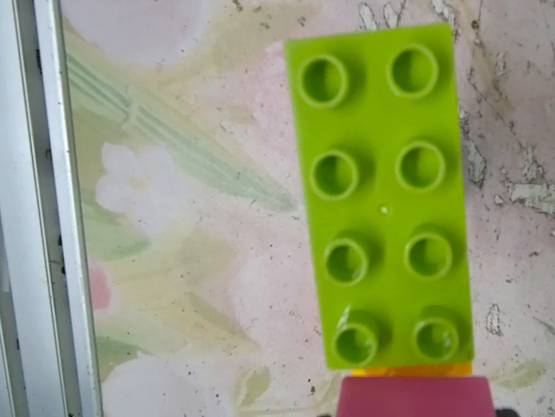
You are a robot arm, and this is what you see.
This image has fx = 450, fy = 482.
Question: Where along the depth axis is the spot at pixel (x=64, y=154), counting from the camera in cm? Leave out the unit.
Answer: 25.0

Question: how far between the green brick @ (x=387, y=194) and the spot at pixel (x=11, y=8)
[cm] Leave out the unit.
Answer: 22.1

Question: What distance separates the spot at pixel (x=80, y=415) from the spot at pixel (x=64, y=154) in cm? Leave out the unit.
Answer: 13.3

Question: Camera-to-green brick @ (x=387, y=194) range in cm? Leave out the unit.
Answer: 8.4

